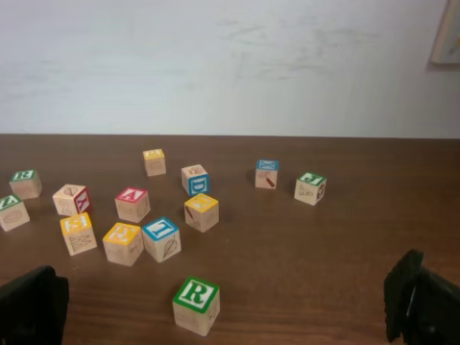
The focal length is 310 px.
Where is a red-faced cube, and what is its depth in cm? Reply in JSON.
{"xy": [72, 197], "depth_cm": 39.8}
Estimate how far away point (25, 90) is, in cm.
62.4
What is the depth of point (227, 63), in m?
0.567
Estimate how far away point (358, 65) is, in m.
0.547
